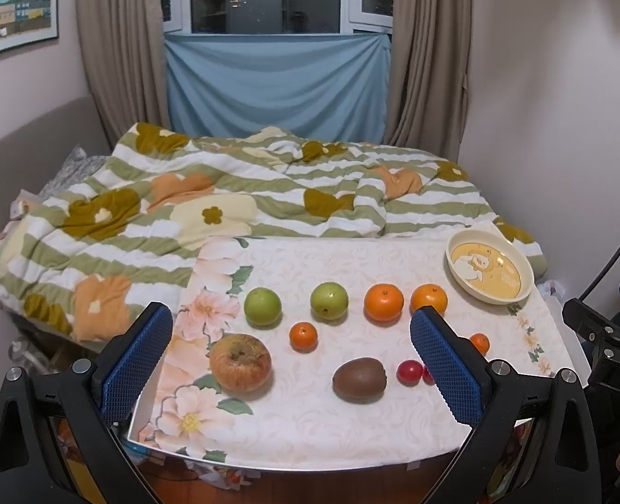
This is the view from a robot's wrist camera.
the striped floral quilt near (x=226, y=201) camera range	0.879 metres
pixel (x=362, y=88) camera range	1.433 metres
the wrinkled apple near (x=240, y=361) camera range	0.288 metres
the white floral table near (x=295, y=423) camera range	0.291 metres
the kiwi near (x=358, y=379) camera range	0.303 metres
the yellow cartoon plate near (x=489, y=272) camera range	0.474 metres
